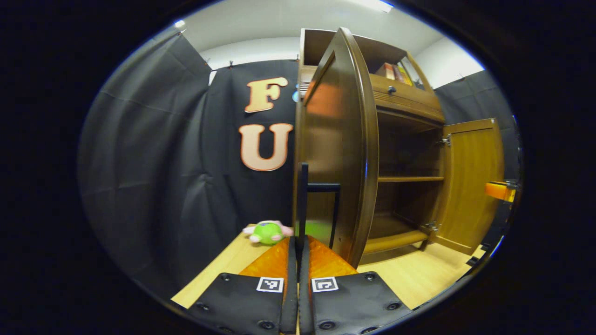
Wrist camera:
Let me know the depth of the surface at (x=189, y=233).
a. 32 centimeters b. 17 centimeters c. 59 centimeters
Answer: c
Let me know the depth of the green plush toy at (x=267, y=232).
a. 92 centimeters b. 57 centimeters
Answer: b
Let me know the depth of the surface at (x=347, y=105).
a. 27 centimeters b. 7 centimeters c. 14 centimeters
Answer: c
